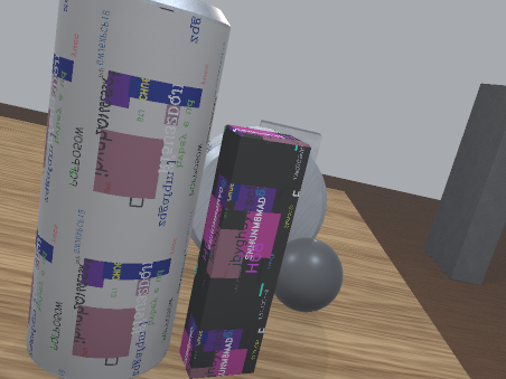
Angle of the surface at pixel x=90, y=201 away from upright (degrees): 0
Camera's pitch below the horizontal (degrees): 15
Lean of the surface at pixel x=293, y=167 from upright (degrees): 0
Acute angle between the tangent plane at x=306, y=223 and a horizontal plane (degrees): 90
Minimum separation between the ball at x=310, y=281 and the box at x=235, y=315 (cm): 3.8
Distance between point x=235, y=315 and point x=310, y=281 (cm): 6.3
